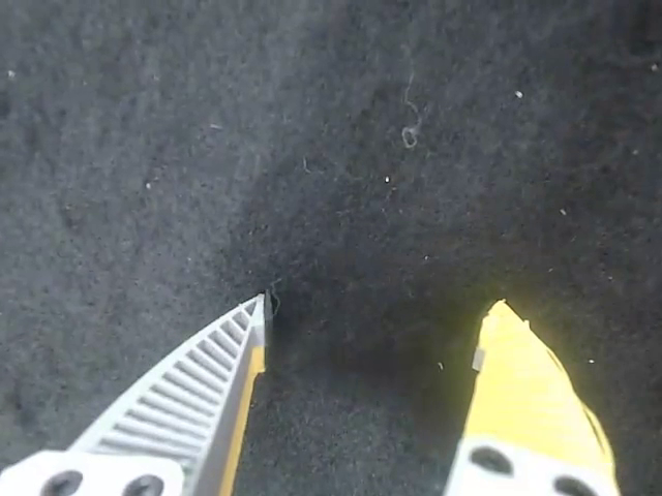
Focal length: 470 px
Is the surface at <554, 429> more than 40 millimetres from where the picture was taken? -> Yes
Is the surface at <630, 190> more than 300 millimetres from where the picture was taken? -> No
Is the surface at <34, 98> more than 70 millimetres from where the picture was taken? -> Yes
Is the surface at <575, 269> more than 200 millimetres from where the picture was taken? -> No
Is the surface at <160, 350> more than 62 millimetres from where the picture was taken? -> Yes
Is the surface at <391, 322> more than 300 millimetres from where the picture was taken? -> No
